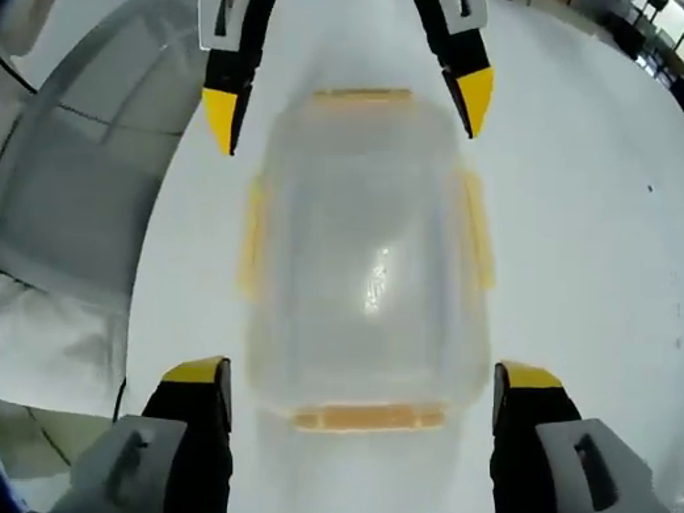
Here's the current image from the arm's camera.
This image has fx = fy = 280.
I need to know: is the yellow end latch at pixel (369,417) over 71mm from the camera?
Yes
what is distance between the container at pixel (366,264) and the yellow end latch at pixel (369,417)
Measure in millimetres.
~107mm
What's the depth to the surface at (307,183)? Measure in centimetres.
~21.5cm
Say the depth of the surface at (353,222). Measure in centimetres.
~20.2cm
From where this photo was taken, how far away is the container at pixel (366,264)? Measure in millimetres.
~193mm
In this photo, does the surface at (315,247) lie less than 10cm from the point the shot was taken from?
No
